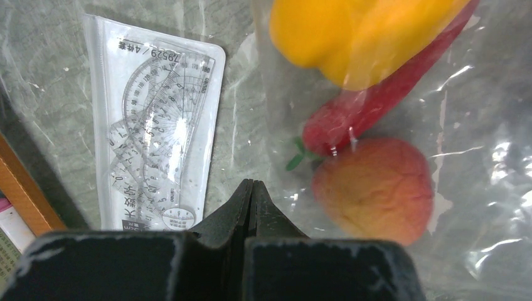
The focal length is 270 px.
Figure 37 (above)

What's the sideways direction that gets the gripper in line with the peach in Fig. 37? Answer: Right.
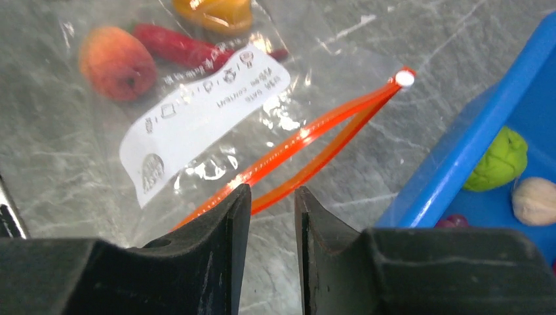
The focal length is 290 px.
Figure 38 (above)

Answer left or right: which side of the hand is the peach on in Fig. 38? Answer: Left.
